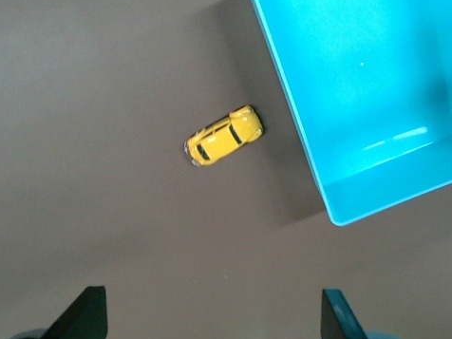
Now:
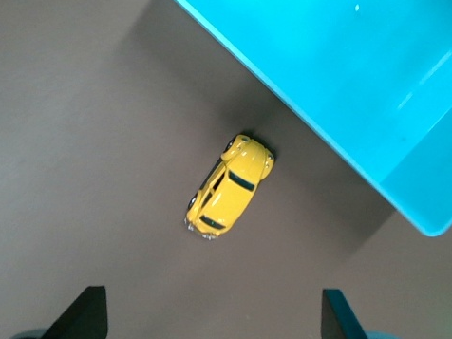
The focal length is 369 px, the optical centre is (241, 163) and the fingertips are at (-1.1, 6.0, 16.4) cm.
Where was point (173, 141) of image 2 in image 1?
[204, 87]
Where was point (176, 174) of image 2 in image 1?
[194, 110]
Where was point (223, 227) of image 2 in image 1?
[208, 159]
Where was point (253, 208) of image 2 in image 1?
[233, 157]
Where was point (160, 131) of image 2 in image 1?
[198, 77]
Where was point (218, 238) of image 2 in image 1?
[200, 167]
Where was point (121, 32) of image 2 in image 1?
[207, 3]
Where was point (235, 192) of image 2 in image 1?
[227, 139]
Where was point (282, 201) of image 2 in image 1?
[253, 164]
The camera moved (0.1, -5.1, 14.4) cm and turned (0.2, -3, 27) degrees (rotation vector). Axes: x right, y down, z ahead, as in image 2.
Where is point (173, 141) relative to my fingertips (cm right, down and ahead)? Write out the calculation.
Match in image 1: (204, 87)
Lens distortion: small
With the camera's turn undone = (204, 87) rotated by (-0.2, 3, -27) degrees = (193, 109)
Shift in y = 109 − 141 = -32 px
Pixels from centre = 109 − 163 = -54 px
Depth = (focal length × move down − pixels from centre × move ahead) ÷ shift = (369 × (-5.1) − (-54) × 14.4) ÷ (-32) = (-1881.9 − (-777.6)) ÷ (-32) = -1104.3 ÷ (-32) = 34.5 cm
Right of the camera = (x − centre x) × depth ÷ focal length = (173 − 241) × 34.5 ÷ 369 = -6.4 cm
Down from the camera = (y − centre y) × depth ÷ focal length = (141 − 163) × 34.5 ÷ 369 = -2.1 cm
From the fingertips = (right, down, depth) − fingertips = (-6.4, -2.1, 34.5) − (-1.1, 6.0, 16.4) = (-5.3, -8.1, 18.1) cm
Between the fingers? no
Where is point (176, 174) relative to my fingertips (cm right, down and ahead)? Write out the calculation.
Match in image 1: (194, 110)
Lens distortion: small
With the camera's turn undone = (194, 110) rotated by (-0.2, 3, -27) degrees = (194, 134)
Shift in y = 134 − 174 = -40 px
Pixels from centre = 134 − 163 = -29 px
Depth = (focal length × move down − pixels from centre × move ahead) ÷ shift = (369 × (-5.1) − (-29) × 14.4) ÷ (-40) = (-1881.9 − (-417.6)) ÷ (-40) = -1464.3 ÷ (-40) = 36.6 cm
Right of the camera = (x − centre x) × depth ÷ focal length = (176 − 241) × 36.6 ÷ 369 = -6.4 cm
Down from the camera = (y − centre y) × depth ÷ focal length = (174 − 163) × 36.6 ÷ 369 = 1.1 cm
From the fingertips = (right, down, depth) − fingertips = (-6.4, 1.1, 36.6) − (-1.1, 6.0, 16.4) = (-5.3, -4.9, 20.2) cm
Between the fingers? no
